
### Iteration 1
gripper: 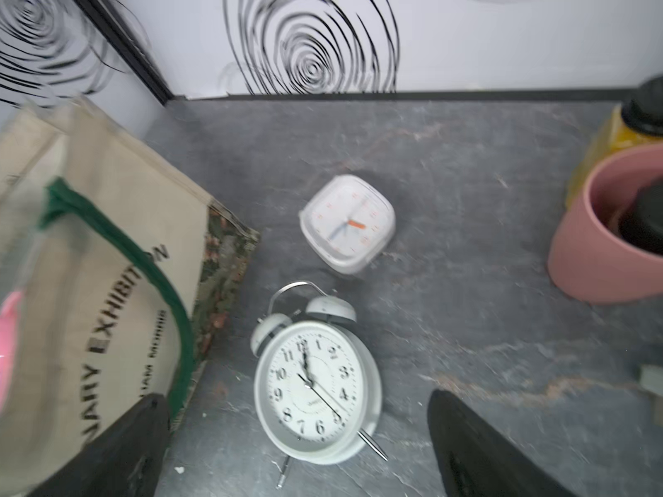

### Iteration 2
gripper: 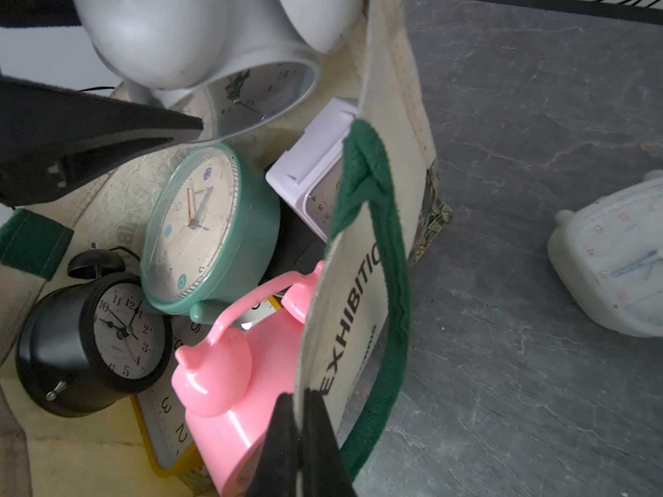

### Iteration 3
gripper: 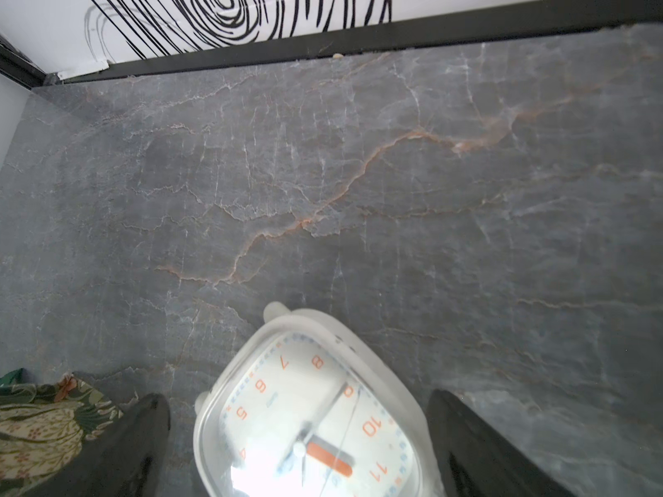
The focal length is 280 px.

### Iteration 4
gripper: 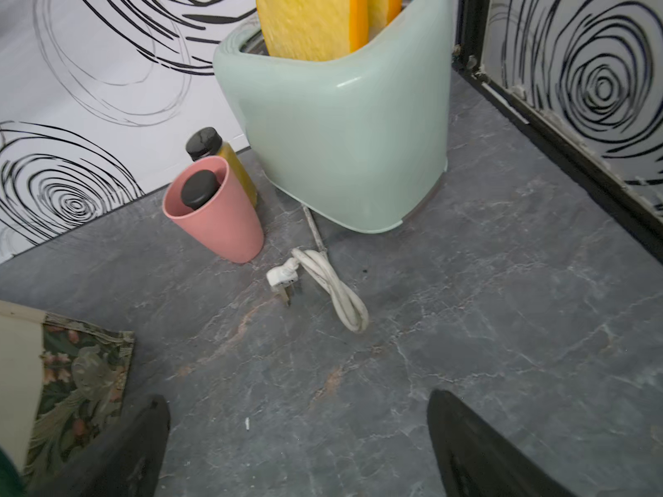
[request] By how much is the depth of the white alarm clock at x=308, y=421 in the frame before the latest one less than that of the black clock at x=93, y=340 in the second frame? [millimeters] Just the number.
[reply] 58
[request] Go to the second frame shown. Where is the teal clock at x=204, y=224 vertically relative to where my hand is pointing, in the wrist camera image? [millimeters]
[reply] up 14
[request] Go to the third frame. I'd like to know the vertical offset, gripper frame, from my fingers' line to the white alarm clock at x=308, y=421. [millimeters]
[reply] down 29
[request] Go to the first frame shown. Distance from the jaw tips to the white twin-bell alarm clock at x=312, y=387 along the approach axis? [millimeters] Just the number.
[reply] 106
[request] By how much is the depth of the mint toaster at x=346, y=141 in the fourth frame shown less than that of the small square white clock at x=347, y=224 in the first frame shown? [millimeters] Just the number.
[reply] 103
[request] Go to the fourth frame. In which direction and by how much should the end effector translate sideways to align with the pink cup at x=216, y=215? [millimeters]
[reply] left 80
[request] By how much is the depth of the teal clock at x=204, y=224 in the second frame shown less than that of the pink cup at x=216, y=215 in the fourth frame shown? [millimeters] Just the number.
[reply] 71
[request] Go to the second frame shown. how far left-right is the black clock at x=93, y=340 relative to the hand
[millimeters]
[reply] left 133
